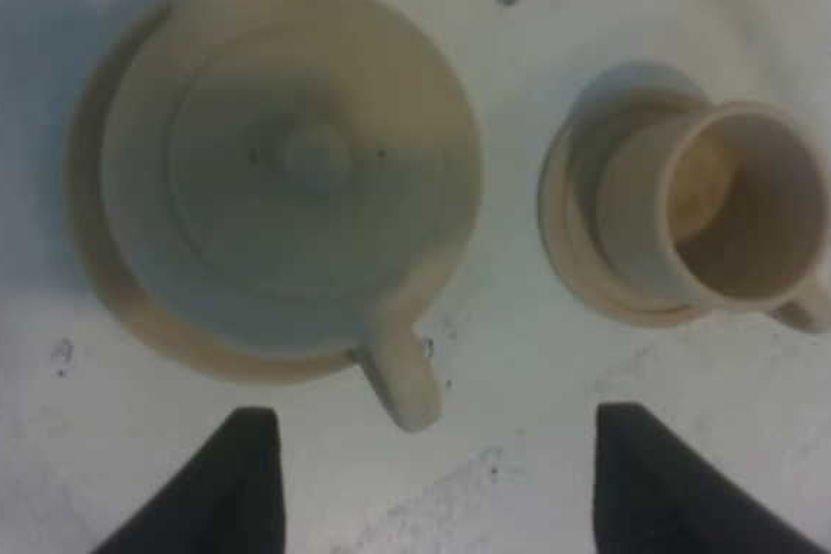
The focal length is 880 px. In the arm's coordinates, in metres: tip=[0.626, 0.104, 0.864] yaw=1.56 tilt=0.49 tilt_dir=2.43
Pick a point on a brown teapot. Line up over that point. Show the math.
Brown teapot: at (290, 155)
Where the gripper would land: (313, 340)
Error right in the image: about -0.007 m
Error up in the image: about 0.040 m
Image right, in the arm's axes = (cos(yaw), sin(yaw)) = (cos(1.56), sin(1.56)) = (0.011, 1.000)
Image up, in the arm's axes = (-sin(yaw), cos(yaw)) = (-1.000, 0.011)
Move = error right * image right + error up * image up = -0.007 * (0.011, 1.000) + 0.040 * (-1.000, 0.011) = (-0.040, -0.007) m
New position = tip + move = (0.626, 0.104) + (-0.040, -0.007) = (0.586, 0.097) m
Length of the move = sqrt((-0.040)^2 + (-0.007)^2) = 0.041 m
Lined up before the move (within 0.02 m)? 0.041 >= 0.02, so no
